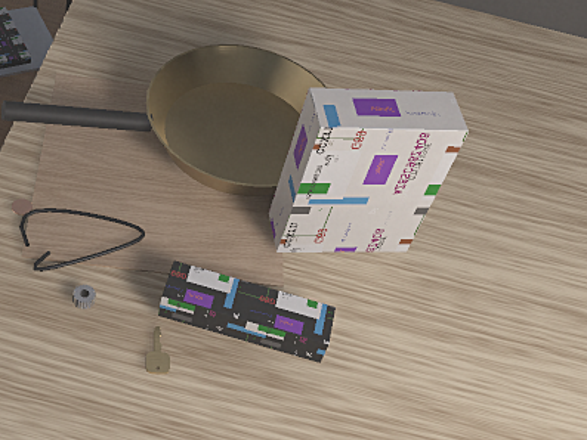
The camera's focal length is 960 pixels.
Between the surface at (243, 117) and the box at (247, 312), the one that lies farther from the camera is the surface at (243, 117).
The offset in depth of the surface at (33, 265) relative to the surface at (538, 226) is -8.0 in.
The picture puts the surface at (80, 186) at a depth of 42.4 in.
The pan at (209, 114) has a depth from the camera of 46.9 in.
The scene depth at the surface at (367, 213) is 41.4 in.
